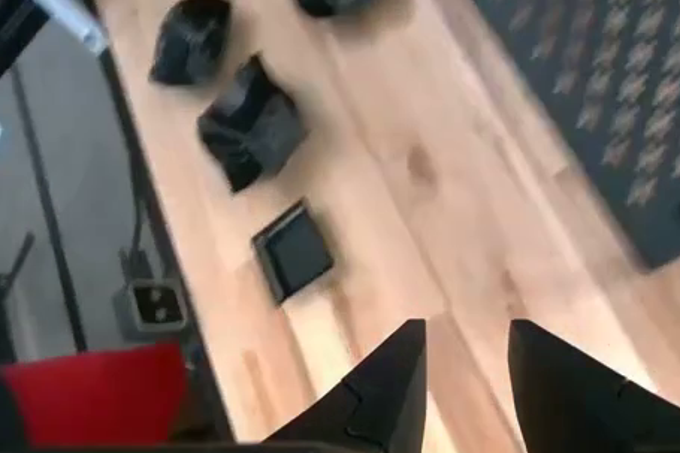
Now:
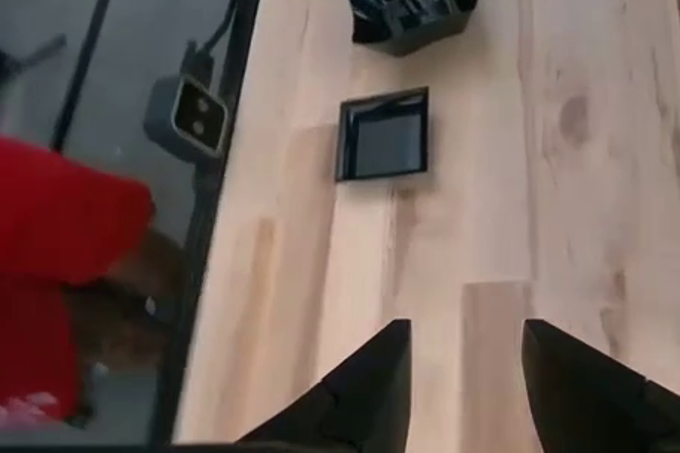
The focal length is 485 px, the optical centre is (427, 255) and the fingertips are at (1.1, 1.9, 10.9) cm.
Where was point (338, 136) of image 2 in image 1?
[262, 267]
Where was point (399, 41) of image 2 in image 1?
[269, 167]
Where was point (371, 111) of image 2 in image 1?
[275, 234]
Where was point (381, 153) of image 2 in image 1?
[299, 263]
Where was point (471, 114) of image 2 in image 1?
[345, 198]
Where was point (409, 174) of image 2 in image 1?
[325, 272]
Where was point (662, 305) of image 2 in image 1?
[545, 281]
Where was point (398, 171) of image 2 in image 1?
[316, 273]
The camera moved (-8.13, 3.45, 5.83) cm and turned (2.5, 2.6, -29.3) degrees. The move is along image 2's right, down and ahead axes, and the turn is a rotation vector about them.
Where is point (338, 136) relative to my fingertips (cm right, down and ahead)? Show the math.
Match in image 1: (262, 267)
Lens distortion: small
Corrected for the turn = (262, 267) rotated by (-2.5, -2.6, 29.3) degrees = (249, 199)
Shift in x = 249 - 338 = -89 px
Pixels from centre = 249 - 427 = -178 px
Depth = (focal length * move right - pixels from centre * move ahead) / shift = (485 * (-8.13) - (-178) * 5.83) / (-89) = (-3943.05 - (-1037.74)) / (-89) = -2905.31 / (-89) = 32.6 cm
Right of the camera = (x - centre x) * depth / focal length = (338 - 427) * 32.6 / 485 = -6.0 cm
Down from the camera = (y - centre y) * depth / focal length = (136 - 255) * 32.6 / 485 = -8.0 cm
Offset = (right, down, depth) - fingertips = (-6.0, -8.0, 32.6) - (1.1, 1.9, 10.9) = (-7.1, -9.9, 21.7) cm
If I closed now, would that point be between the fingertips? no
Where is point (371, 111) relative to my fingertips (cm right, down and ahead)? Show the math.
Match in image 1: (275, 234)
Lens distortion: small
Corrected for the turn = (275, 234) rotated by (-2.5, -2.6, 29.3) degrees = (277, 176)
Shift in x = 277 - 371 = -94 px
Pixels from centre = 277 - 427 = -150 px
Depth = (focal length * move right - pixels from centre * move ahead) / shift = (485 * (-8.13) - (-150) * 5.83) / (-94) = (-3943.05 - (-874.5)) / (-94) = -3068.55 / (-94) = 32.6 cm
Right of the camera = (x - centre x) * depth / focal length = (371 - 427) * 32.6 / 485 = -3.8 cm
Down from the camera = (y - centre y) * depth / focal length = (111 - 255) * 32.6 / 485 = -9.7 cm
Offset = (right, down, depth) - fingertips = (-3.8, -9.7, 32.6) - (1.1, 1.9, 10.9) = (-4.9, -11.6, 21.7) cm
If I closed now, would that point be between the fingertips? no
